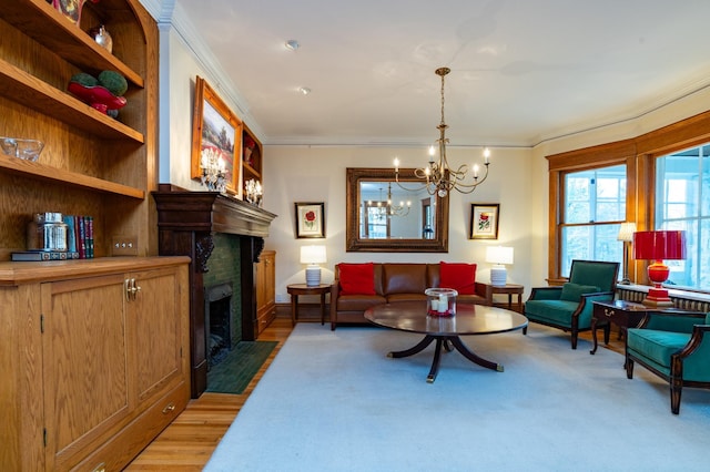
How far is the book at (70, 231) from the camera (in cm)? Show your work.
Edges: (69, 215), (72, 252)
True size ≈ 21.1 cm
Apparent size = √((72 - 69)² + (252 - 215)²) = 37 px
Focal length ≈ 350 px
Distance from the camera = focal length · true size / apparent size = 350 · 21.1 / 37 = 199.6 cm
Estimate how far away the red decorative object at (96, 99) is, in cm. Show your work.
Edges: (68, 83), (121, 109)
True size ≈ 34.3 cm
Apparent size = √((121 - 68)² + (109 - 83)²) = 59 px
Distance from the camera = focal length · true size / apparent size = 350 · 34.3 / 59 = 203.5 cm
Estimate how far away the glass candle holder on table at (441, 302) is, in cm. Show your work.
Edges: (424, 293), (457, 293)
True size ≈ 31.9 cm
Apparent size = 457 - 424 = 33 px
Distance from the camera = focal length · true size / apparent size = 350 · 31.9 / 33 = 338.3 cm
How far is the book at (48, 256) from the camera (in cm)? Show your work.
Edges: (10, 255), (79, 255)
True size ≈ 33.7 cm
Apparent size = 79 - 10 = 69 px
Distance from the camera = focal length · true size / apparent size = 350 · 33.7 / 69 = 170.9 cm
